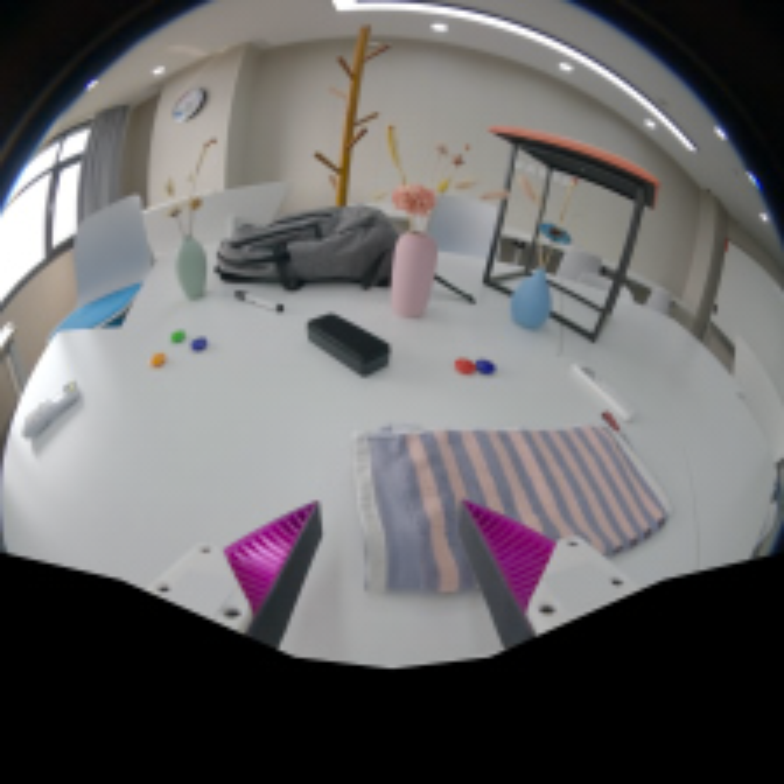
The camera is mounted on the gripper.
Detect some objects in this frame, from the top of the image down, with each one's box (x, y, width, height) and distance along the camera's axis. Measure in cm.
1. white chair: [144, 182, 143, 74], 119.9 cm
2. white chair: [427, 196, 70, 63], 141.4 cm
3. gray backpack: [217, 206, 182, 84], 58.3 cm
4. pink vase: [392, 231, 46, 87], 48.2 cm
5. green vase: [175, 234, 31, 67], 50.6 cm
6. white chair: [556, 248, 46, 32], 185.9 cm
7. blue vase: [511, 270, 39, 59], 55.6 cm
8. striped cloth towel: [354, 427, 314, 165], 26.6 cm

